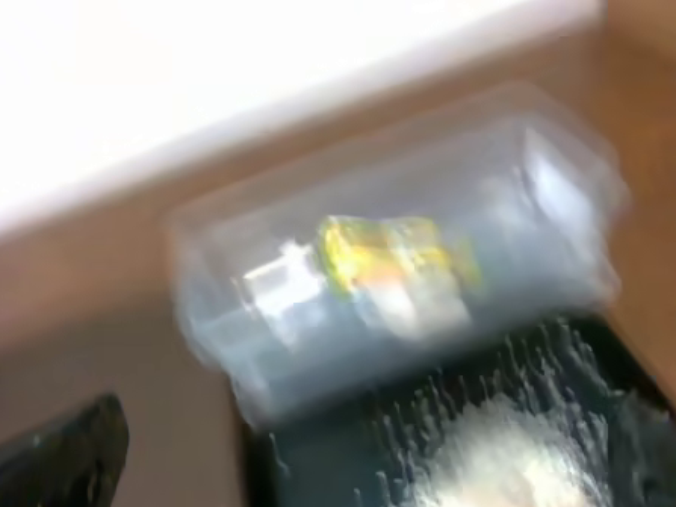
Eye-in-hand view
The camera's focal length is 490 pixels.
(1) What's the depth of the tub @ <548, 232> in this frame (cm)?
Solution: The tub @ <548, 232> sits about 38.1 centimeters away.
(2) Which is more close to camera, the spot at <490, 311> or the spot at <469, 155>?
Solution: The spot at <490, 311> is nearer the lens.
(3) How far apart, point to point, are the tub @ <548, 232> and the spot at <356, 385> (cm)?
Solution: It's about 19.2 centimeters.
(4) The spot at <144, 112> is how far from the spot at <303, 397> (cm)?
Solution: It comes to 46.3 centimeters.
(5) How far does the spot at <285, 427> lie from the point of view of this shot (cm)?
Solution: Maybe 36.0 centimeters.
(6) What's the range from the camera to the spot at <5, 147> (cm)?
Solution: 63.4 centimeters from the camera.
